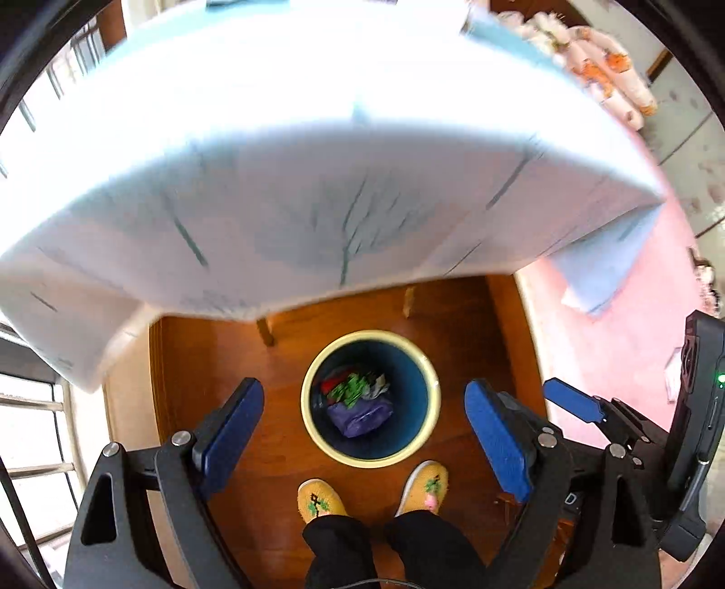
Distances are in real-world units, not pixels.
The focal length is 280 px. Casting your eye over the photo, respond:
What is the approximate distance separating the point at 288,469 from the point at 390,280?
24.39 inches

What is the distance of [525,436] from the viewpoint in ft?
0.231

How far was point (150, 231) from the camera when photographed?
0.302ft

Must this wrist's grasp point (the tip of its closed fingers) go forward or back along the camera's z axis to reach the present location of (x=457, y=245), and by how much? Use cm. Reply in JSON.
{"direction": "forward", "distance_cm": 5.6}

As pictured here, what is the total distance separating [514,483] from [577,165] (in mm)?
165

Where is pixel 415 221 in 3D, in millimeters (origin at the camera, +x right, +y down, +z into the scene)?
(29, -45, 144)

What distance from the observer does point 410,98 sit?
0.087 meters

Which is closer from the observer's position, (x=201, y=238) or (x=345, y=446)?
(x=201, y=238)

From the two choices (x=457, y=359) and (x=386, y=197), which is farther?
(x=457, y=359)

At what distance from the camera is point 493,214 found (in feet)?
0.495

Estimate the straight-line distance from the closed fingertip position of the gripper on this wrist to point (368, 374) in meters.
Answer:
0.530

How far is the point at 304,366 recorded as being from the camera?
0.693 m

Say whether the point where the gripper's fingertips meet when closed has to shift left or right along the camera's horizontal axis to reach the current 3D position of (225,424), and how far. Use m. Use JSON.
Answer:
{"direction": "left", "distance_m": 0.045}

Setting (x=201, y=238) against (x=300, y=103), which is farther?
(x=201, y=238)

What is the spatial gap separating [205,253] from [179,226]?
1.02 inches

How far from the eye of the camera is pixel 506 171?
11.2cm

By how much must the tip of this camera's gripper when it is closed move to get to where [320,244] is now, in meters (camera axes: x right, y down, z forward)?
(-0.022, -0.067, 0.014)

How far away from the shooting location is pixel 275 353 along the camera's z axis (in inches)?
27.16

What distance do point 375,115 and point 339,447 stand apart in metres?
0.501

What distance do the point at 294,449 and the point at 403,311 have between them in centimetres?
47.3

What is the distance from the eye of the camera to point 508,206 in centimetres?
14.3

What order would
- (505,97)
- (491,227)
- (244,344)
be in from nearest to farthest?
(505,97) → (491,227) → (244,344)

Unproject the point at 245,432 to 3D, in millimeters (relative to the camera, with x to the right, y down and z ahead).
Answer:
(-44, 48, 91)

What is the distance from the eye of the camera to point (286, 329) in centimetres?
71.1

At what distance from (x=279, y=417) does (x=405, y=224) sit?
64.5 cm

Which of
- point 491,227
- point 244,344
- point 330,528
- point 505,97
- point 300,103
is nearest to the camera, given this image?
point 300,103

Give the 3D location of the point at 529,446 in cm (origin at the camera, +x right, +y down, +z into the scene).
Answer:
(5.0, 4.2, 6.5)
